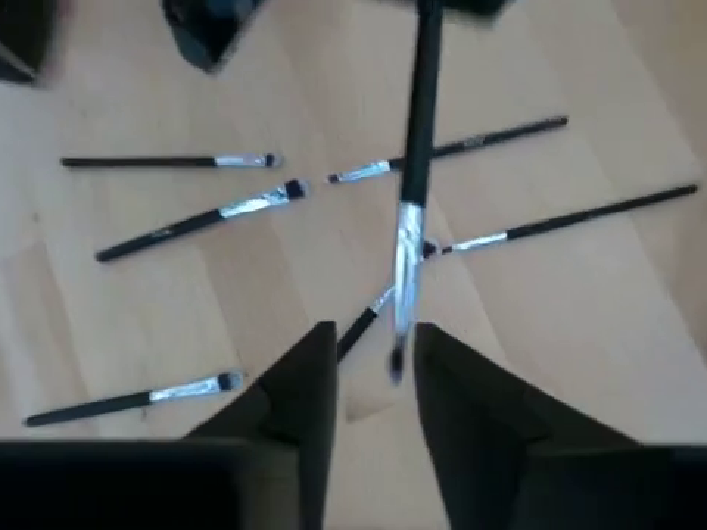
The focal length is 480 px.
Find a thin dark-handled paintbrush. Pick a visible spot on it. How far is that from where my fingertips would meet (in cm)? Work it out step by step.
Where the fingertips would meet: at (381, 343), depth ~ 10.9 cm
Thin dark-handled paintbrush: at (289, 192), depth ~ 28.5 cm
Ahead = object depth - fingertip depth = 28.5 - 10.9 = 17.6 cm
Right of the fingertips ~ -3.8 cm
Down from the fingertips ~ -6.0 cm
Distance = sqrt(ahead**2 + right**2 + down**2) = sqrt(17.6**2 + (-3.8)**2 + (-6.0)**2) = 19.0 cm
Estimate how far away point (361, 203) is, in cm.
28.1
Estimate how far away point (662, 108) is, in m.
0.267
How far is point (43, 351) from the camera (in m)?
0.293
